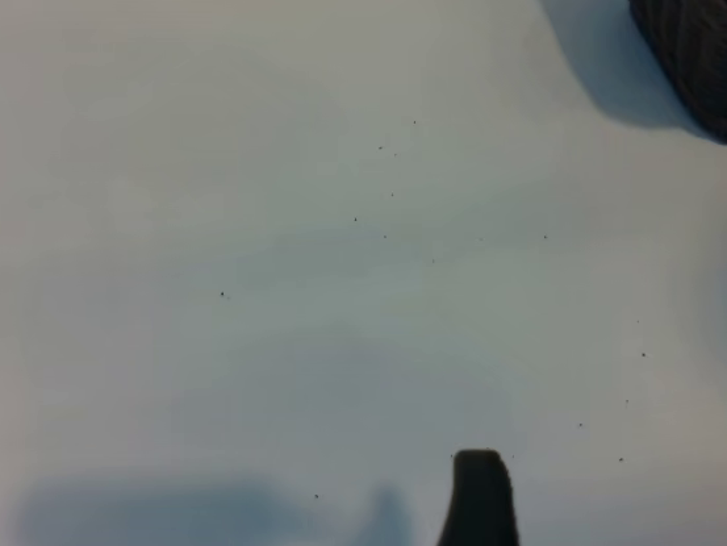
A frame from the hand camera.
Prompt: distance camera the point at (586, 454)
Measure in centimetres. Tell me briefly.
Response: Looks like 31.0 centimeters.

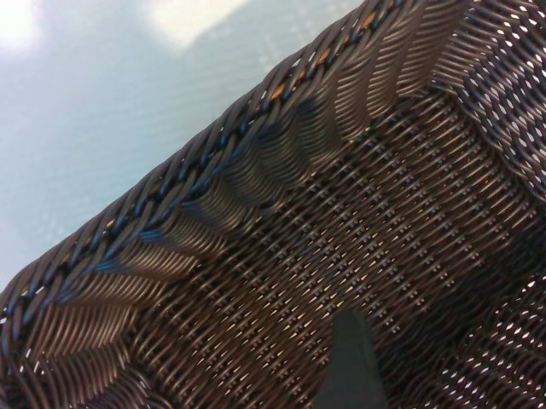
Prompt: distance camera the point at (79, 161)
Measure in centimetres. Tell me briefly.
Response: Looks like 27.3 centimeters.

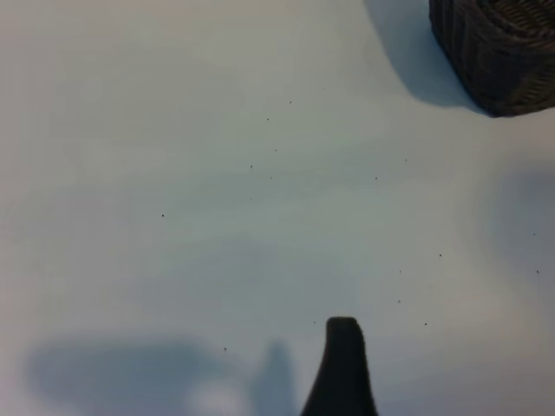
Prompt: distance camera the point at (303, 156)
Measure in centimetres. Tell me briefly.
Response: Looks like 38.3 centimeters.

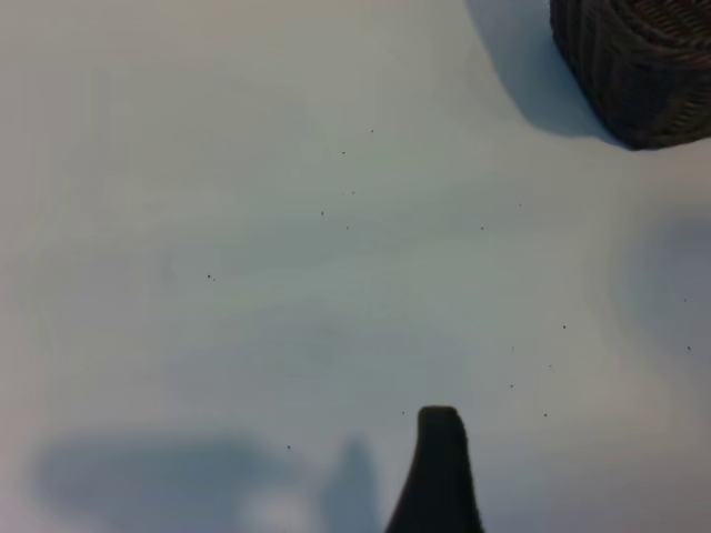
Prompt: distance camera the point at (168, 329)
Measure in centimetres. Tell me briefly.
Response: Looks like 33.6 centimeters.

